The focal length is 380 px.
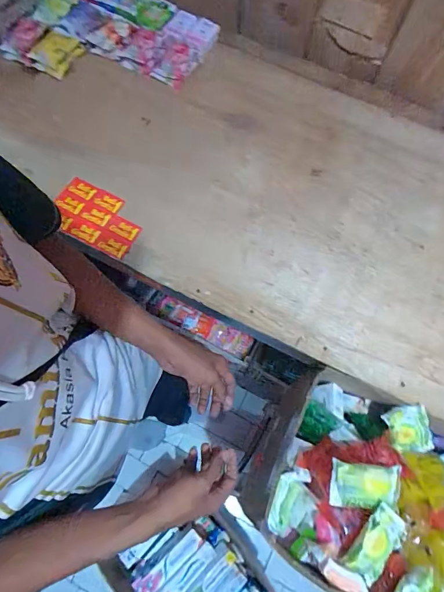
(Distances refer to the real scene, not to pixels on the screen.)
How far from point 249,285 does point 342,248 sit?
0.197 metres

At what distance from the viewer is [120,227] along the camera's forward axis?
709 mm

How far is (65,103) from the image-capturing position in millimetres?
819

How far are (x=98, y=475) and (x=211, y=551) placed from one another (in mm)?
592

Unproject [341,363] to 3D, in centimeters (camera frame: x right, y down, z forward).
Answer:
(20.4, 11.6, 64.3)

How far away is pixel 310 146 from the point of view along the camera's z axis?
2.604 feet

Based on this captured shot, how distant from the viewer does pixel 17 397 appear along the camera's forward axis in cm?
29.5

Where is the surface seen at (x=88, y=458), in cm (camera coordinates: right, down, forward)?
(-16.6, 20.3, 46.8)

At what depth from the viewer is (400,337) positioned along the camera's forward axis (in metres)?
0.660

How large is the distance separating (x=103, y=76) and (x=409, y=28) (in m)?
0.668

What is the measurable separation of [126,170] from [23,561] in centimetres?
65.5

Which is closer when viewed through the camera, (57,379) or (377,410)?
(57,379)

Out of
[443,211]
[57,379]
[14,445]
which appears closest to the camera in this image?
[14,445]

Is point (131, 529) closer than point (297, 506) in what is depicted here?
Yes

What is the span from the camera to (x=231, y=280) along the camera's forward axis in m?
0.690

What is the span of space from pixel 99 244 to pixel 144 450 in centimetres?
85.7

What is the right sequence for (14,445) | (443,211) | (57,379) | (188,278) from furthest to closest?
1. (443,211)
2. (188,278)
3. (57,379)
4. (14,445)

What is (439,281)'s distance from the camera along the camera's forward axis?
28.05 inches

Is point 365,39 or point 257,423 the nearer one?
point 365,39

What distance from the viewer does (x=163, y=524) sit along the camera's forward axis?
0.438 metres

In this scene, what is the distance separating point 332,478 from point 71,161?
76.8 centimetres

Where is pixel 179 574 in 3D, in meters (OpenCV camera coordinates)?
(-0.102, 0.670, 0.902)

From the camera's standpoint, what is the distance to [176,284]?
68.1 centimetres
